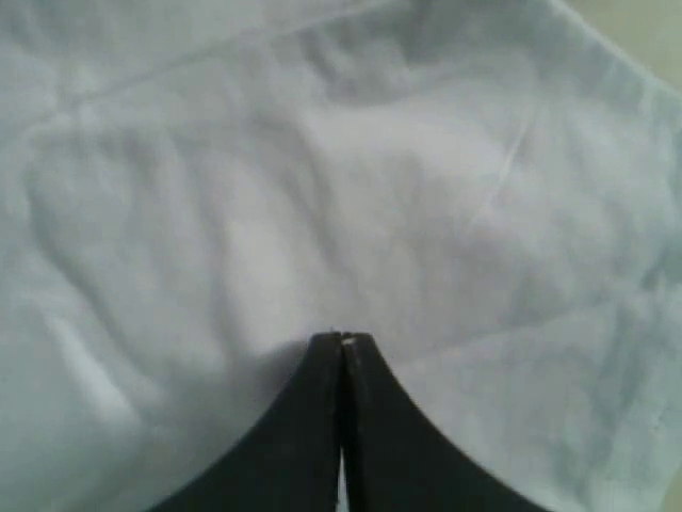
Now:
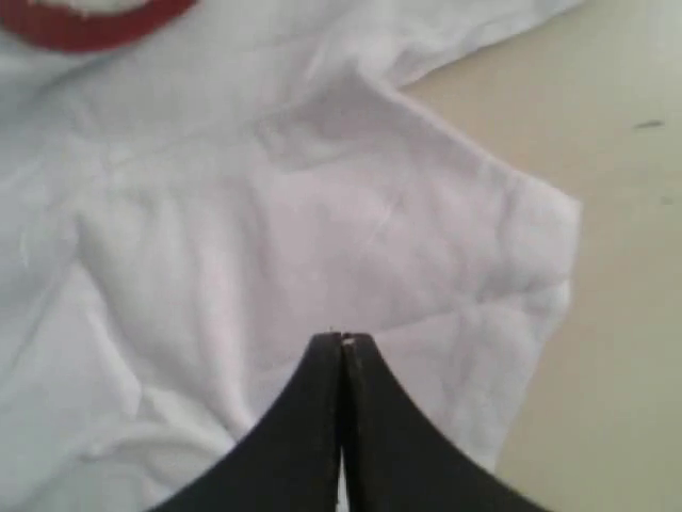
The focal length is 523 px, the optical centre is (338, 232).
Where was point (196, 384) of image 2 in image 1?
hidden
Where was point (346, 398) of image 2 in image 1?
on the gripper
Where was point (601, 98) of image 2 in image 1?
out of view
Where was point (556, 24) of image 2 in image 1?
out of view
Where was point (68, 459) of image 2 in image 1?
out of view
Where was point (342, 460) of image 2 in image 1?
on the gripper
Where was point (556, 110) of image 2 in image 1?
out of view
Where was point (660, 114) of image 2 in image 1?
out of view
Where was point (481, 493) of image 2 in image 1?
on the gripper
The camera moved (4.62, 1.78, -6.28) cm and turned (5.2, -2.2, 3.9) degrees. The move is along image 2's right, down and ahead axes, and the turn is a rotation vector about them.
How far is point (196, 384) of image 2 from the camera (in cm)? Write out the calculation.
In image 1: hidden, so can't triangulate
Estimated depth ≈ 18.8 cm
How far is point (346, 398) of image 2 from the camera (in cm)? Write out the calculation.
In image 1: it moves with the camera, so can't triangulate
Estimated depth ≈ 9.6 cm
